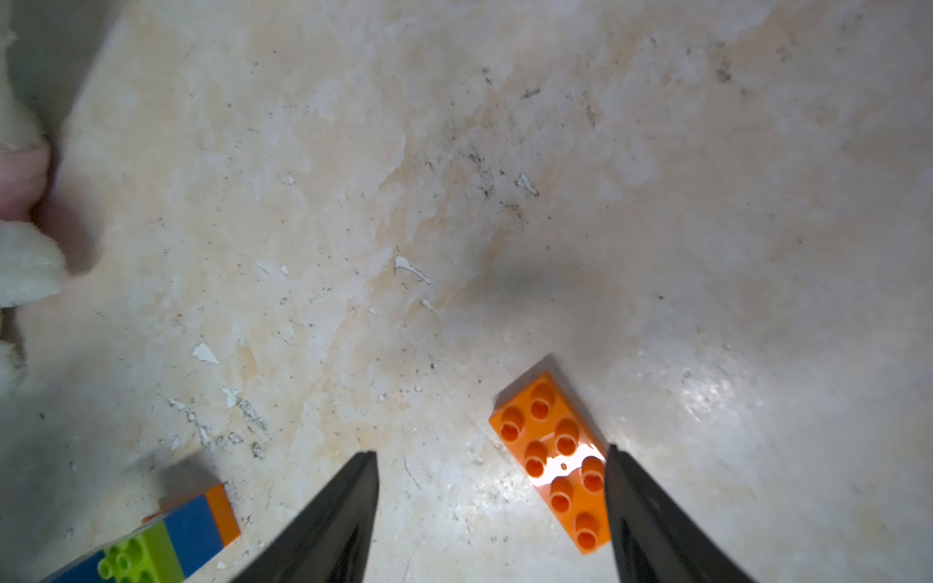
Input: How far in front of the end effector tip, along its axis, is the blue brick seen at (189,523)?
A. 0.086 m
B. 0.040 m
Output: B.
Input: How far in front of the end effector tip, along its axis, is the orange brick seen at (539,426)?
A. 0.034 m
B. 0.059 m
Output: A.
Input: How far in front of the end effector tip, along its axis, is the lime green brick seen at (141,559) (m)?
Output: 0.020 m
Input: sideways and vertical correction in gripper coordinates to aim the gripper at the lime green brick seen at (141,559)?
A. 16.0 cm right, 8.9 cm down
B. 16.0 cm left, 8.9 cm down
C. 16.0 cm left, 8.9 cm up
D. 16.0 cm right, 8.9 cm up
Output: B.
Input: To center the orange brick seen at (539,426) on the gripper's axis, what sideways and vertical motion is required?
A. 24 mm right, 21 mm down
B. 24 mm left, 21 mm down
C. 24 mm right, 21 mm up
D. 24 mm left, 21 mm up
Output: A.
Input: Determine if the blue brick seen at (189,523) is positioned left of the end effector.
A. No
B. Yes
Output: B.
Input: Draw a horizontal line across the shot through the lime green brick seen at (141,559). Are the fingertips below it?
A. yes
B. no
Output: B.
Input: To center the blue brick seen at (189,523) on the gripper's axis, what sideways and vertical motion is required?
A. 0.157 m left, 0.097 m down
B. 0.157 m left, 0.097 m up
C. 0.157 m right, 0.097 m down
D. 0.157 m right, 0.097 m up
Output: A.
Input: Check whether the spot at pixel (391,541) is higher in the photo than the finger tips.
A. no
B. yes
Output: A.
